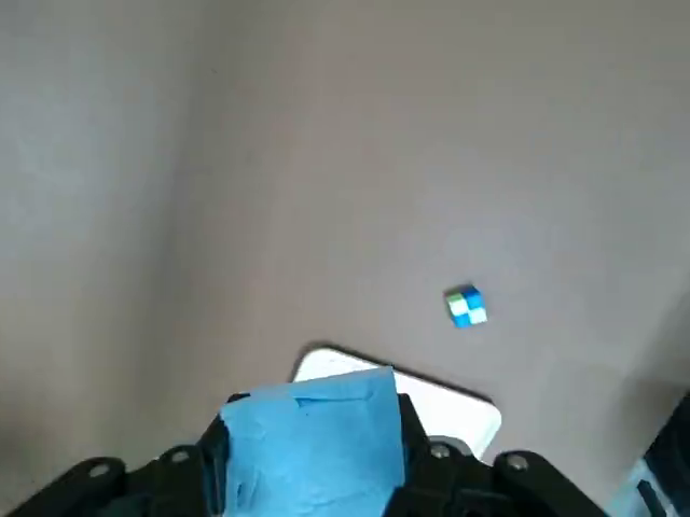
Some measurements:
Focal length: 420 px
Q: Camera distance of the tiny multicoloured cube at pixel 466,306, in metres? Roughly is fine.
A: 0.54 m.
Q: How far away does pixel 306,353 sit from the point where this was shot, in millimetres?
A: 581 mm.
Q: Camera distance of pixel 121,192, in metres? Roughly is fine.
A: 0.51 m.
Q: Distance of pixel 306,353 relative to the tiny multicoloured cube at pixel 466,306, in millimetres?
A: 226 mm.
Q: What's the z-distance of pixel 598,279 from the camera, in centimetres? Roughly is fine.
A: 55 cm.
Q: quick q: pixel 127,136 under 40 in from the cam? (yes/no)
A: Yes.
